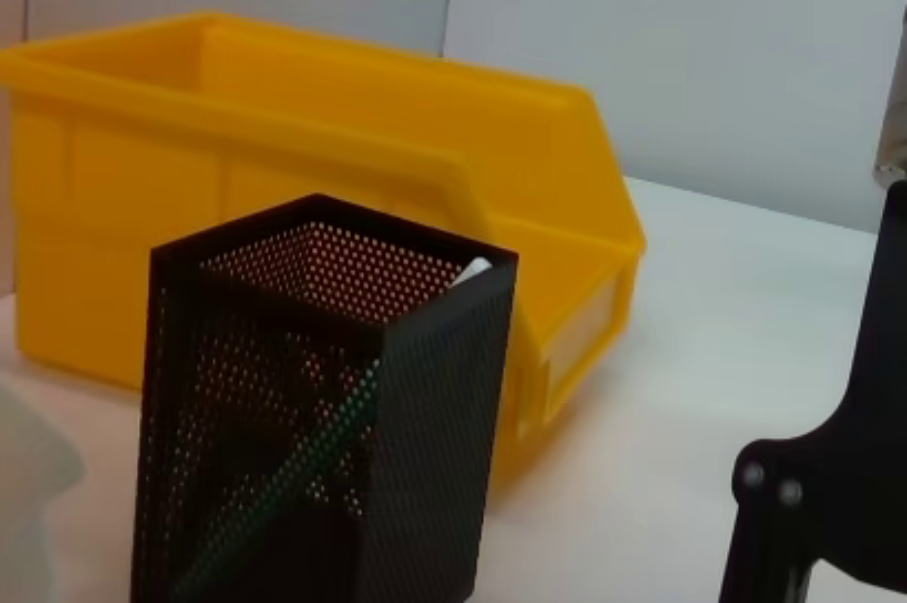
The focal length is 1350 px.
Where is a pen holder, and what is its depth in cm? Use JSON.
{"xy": [327, 333], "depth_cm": 32.7}
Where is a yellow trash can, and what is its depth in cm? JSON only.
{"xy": [156, 131], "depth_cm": 46.7}
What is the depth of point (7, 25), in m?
0.546
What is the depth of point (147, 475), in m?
0.361
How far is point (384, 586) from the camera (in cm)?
35.5
